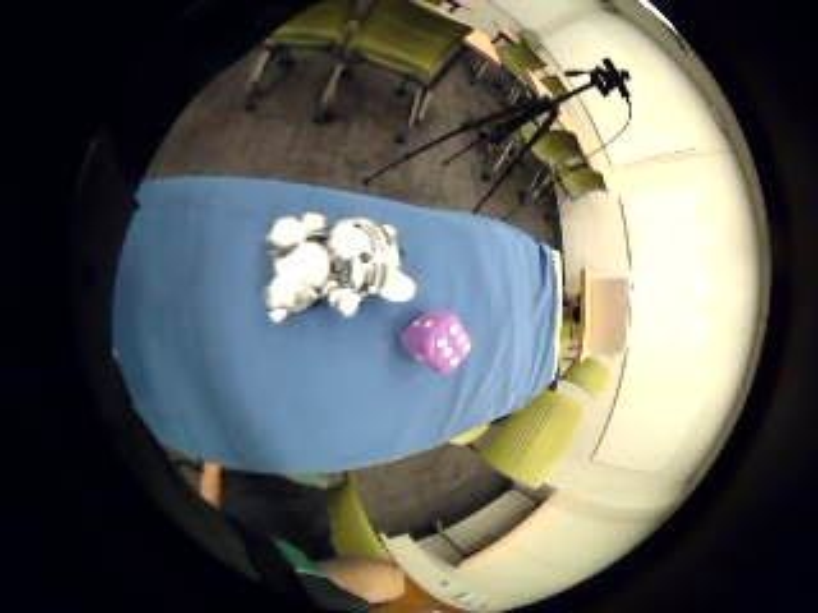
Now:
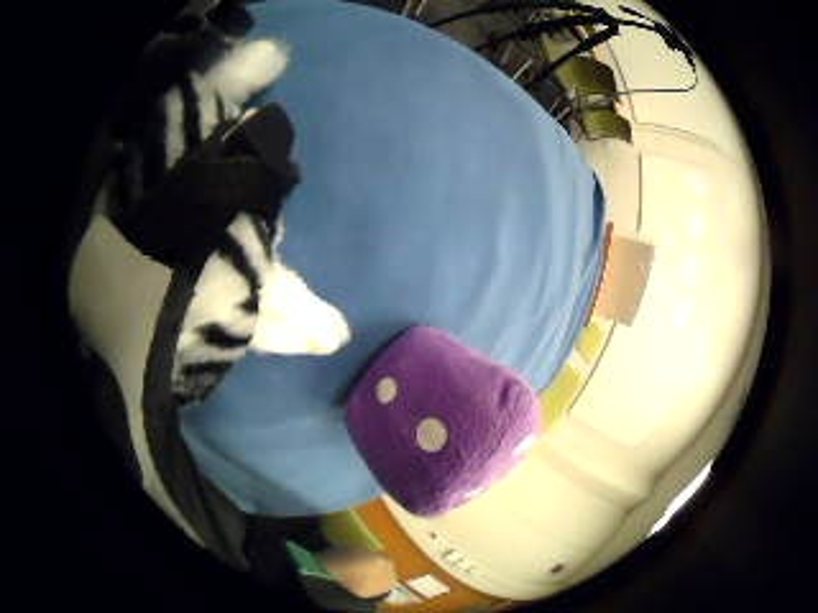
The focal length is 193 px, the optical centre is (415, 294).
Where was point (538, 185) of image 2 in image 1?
[468, 272]
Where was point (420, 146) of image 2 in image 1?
[421, 272]
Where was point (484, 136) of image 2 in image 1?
[440, 263]
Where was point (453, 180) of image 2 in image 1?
[430, 279]
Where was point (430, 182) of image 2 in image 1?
[424, 281]
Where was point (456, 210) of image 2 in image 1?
[431, 287]
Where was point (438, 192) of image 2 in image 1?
[426, 283]
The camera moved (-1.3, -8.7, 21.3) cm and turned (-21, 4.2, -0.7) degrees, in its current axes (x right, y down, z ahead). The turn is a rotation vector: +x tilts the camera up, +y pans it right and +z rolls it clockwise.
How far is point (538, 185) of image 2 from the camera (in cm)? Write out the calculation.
Same point in image 1: (468, 272)
Lens distortion: too large to triangulate
Estimated depth ≈ 11.5 cm
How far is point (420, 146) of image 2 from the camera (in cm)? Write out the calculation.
Same point in image 1: (421, 272)
Lens distortion: too large to triangulate
Estimated depth ≈ 6.5 cm
